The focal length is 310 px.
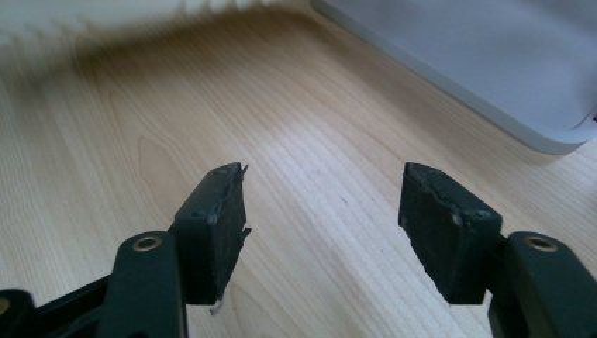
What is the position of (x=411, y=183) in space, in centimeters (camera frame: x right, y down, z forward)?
(3.5, 0.5, 9.3)

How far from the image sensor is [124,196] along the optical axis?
0.655 feet

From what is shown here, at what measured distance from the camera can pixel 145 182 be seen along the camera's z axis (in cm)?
20.4

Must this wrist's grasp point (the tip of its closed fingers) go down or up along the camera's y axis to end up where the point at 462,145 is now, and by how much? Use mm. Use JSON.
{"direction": "up", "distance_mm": 21}

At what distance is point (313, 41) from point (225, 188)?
0.205 m

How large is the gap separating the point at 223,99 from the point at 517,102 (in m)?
0.203

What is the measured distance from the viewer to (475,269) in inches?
2.83

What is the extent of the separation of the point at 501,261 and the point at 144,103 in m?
0.246

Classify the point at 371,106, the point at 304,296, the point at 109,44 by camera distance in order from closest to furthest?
the point at 304,296
the point at 371,106
the point at 109,44

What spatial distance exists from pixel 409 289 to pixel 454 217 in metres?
0.104

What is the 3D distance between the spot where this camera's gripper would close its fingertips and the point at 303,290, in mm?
79

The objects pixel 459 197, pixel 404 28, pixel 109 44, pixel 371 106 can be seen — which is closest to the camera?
pixel 459 197

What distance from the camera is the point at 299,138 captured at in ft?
0.687

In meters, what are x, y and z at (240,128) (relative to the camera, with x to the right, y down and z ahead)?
(-0.041, -0.028, 0.218)

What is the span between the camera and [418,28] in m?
0.240

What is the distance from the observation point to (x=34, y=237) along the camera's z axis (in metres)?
0.192

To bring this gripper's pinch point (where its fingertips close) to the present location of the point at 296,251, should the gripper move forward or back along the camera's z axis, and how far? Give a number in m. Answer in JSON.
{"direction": "forward", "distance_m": 0.062}

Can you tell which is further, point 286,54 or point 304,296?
point 286,54

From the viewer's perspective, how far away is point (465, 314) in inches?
6.00

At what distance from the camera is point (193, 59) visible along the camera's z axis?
255 millimetres

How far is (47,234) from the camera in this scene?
19.2cm

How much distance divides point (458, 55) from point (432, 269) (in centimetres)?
19.7

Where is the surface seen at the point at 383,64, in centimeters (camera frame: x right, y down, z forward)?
(6.6, -8.1, 23.5)

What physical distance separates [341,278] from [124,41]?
27.2cm

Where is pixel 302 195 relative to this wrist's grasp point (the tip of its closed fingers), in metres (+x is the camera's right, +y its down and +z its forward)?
(-0.006, 0.010, 0.078)

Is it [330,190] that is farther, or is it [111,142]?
[111,142]

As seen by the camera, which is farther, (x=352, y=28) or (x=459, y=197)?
(x=352, y=28)
